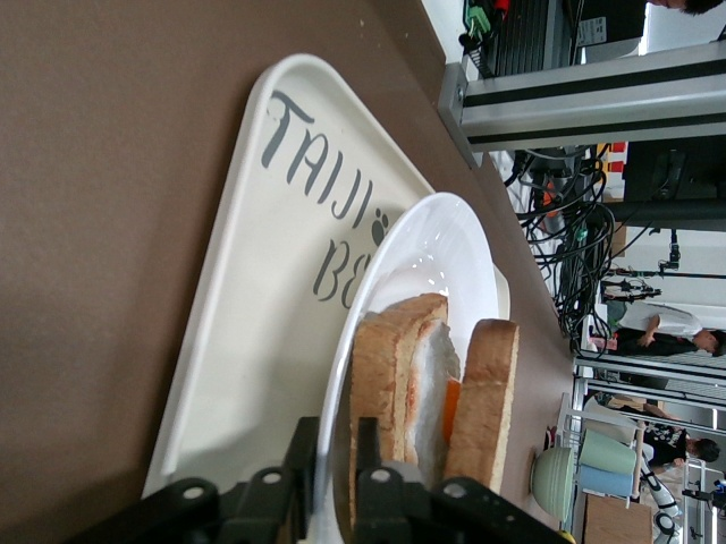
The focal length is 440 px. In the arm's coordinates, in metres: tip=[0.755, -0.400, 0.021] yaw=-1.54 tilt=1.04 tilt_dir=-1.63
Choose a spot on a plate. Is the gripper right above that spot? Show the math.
Plate: pixel (435, 249)
Where the gripper would land: (339, 442)
Gap right in the picture ≈ 0.109 m
Gap up in the picture ≈ 0.062 m
Picture right, in the arm's axes = (cos(yaw), sin(yaw)) = (cos(-1.54), sin(-1.54)) = (0.031, -1.000)
Picture up, in the arm's axes = (-sin(yaw), cos(yaw)) = (1.000, 0.031)
Move = gap right × picture right + gap up × picture up = 0.109 × (0.031, -1.000) + 0.062 × (1.000, 0.031) = (0.065, -0.107) m
New position = tip + move = (0.755, -0.400) + (0.065, -0.107) = (0.820, -0.507) m
Distance to move = √(0.065² + (-0.107)²) = 0.125 m
Lined up (within 0.02 m)? 0.125 ≥ 0.02, so no
